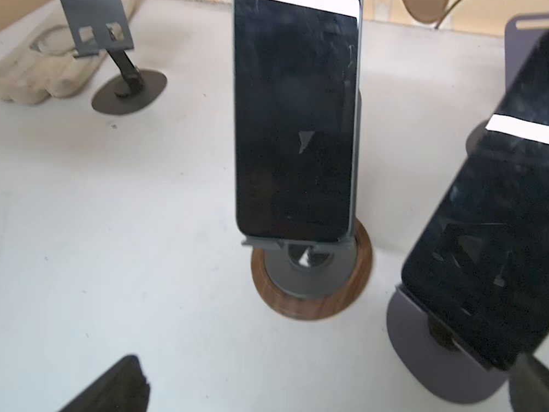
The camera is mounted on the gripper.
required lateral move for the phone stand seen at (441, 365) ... right
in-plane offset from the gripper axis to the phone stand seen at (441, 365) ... 7.4cm to the right, 12.1cm down
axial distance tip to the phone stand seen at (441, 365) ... 9.6cm
